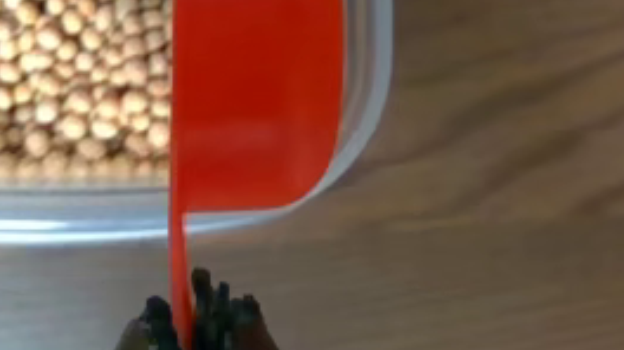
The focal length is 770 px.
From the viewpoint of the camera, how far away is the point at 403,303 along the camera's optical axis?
10.74 inches

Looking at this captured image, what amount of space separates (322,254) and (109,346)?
0.250 feet

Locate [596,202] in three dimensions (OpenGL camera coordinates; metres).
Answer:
(0.096, -0.008, -0.289)

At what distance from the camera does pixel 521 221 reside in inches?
11.11

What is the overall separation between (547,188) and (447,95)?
47 mm

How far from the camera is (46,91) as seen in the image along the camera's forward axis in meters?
0.191

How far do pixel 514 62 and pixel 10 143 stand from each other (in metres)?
0.174

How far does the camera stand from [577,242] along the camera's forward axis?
28.8 cm

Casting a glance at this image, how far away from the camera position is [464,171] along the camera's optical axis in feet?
0.906

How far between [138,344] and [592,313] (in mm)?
233

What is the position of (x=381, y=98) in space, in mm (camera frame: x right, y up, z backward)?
(16, 19, -193)

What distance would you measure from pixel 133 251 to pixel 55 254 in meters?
0.025

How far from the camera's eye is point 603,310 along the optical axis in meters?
0.292

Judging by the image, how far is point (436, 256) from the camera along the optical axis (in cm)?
27.5

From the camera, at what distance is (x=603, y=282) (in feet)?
0.956

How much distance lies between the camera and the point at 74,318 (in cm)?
24.4

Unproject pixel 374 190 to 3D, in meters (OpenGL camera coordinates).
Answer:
(0.020, -0.005, -0.268)

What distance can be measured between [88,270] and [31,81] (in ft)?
0.250
